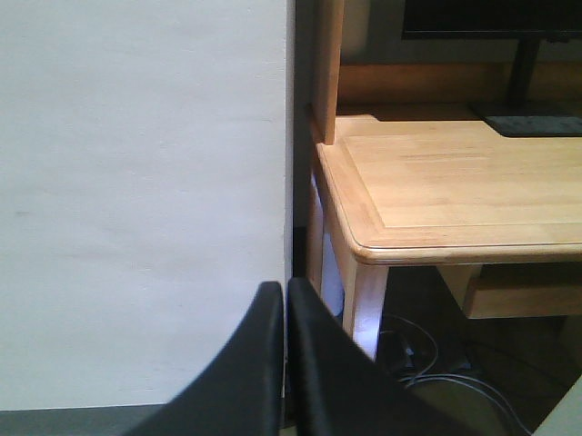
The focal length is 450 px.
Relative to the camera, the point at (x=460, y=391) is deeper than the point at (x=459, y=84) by 27.9cm.
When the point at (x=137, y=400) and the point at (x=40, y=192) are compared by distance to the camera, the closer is the point at (x=40, y=192).
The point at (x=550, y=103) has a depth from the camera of 90.8cm.
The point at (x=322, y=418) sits 6.1cm from the camera.
